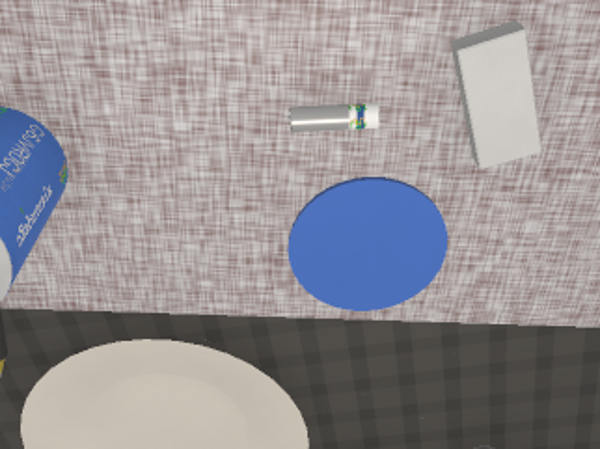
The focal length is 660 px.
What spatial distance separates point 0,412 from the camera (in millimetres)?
512

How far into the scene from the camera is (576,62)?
37.5 centimetres

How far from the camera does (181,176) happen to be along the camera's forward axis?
1.325 ft

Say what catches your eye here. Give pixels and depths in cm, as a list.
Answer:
- coaster [368,243]: 43.0 cm
- block [498,94]: 36.3 cm
- plate [164,435]: 52.4 cm
- battery [334,118]: 37.2 cm

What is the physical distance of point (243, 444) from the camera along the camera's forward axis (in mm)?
532

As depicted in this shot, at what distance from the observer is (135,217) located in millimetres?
418
